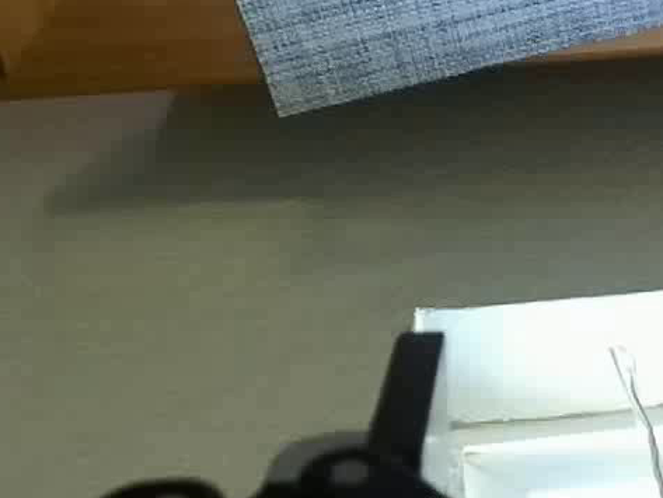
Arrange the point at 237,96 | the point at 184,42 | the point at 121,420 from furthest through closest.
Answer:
the point at 237,96
the point at 184,42
the point at 121,420

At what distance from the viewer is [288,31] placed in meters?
0.55

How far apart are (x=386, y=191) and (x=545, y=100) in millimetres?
137

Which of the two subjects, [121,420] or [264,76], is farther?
[264,76]

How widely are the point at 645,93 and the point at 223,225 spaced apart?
11.34 inches

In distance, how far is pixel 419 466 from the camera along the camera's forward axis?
0.13 metres

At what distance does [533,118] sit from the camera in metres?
0.66

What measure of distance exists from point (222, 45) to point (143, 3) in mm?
43

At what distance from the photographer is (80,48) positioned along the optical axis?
0.57 metres

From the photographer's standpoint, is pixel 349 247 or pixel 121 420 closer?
pixel 121 420

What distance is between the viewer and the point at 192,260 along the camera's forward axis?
593 mm

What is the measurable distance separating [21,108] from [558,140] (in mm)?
363

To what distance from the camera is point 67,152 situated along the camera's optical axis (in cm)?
69.3

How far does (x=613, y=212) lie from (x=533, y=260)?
0.203 feet

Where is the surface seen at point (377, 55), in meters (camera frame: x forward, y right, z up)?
(0.555, 0.025, 0.104)

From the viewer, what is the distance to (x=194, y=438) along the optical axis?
0.49 metres

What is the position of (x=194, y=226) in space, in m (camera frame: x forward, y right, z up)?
(0.617, -0.076, 0.013)

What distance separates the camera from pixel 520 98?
67.9 cm

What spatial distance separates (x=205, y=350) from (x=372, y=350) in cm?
8.4

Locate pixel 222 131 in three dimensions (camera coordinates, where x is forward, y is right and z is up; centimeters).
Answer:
(69.2, -6.8, 7.7)

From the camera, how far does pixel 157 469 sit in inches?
19.09

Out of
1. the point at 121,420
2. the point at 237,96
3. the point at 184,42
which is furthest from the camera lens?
the point at 237,96

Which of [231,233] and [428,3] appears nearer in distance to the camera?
[428,3]
